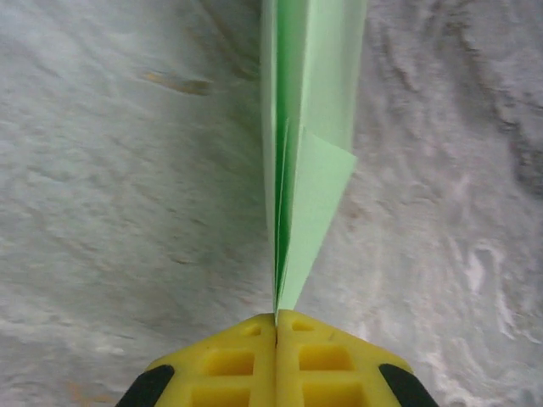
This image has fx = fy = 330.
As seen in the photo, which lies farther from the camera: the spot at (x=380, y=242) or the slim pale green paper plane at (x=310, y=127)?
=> spot at (x=380, y=242)
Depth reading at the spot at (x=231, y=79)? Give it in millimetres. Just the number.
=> 131
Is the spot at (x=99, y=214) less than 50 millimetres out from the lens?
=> no
